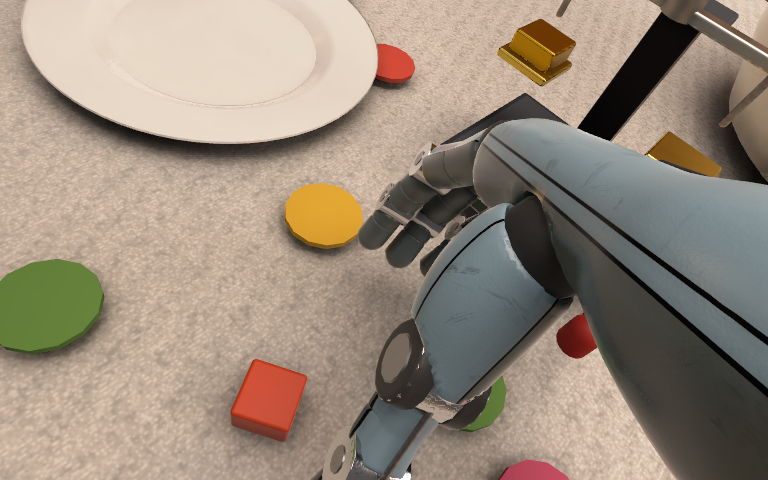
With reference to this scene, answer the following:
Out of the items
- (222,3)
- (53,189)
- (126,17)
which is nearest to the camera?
(53,189)

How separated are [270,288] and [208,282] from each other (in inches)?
1.36

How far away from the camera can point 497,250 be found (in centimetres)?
10.5

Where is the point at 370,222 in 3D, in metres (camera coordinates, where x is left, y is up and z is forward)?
(0.007, 0.009, 0.240)

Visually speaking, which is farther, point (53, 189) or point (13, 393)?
point (53, 189)

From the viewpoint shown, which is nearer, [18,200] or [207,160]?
[18,200]

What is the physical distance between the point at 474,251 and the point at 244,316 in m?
0.190

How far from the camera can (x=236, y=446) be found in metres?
0.228

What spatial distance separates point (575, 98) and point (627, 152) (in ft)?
1.383

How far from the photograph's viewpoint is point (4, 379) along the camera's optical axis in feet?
0.727

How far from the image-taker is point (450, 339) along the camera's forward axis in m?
0.111

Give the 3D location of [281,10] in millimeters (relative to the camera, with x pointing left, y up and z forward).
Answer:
(93, 207, 435)

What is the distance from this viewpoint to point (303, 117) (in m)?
0.345

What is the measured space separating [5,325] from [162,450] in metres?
0.093

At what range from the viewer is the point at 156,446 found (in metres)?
0.220

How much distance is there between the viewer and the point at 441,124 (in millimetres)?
405

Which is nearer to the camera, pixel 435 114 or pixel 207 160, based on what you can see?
pixel 207 160

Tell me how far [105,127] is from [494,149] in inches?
11.32

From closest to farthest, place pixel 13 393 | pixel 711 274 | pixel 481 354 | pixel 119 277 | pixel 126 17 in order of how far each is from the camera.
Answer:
pixel 711 274 < pixel 481 354 < pixel 13 393 < pixel 119 277 < pixel 126 17

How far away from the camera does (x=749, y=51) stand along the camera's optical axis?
231 mm

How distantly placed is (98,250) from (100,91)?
0.380 ft

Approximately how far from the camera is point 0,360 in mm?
226

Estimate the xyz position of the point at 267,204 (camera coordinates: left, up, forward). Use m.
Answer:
(0.076, 0.023, 0.314)
